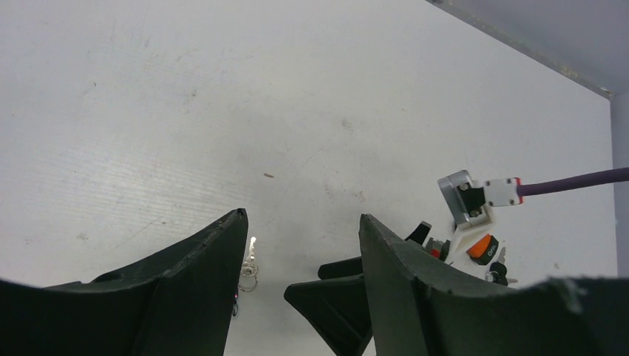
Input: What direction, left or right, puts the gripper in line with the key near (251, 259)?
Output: left
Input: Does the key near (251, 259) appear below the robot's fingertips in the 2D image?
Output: yes
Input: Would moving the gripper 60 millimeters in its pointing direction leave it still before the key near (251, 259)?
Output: yes
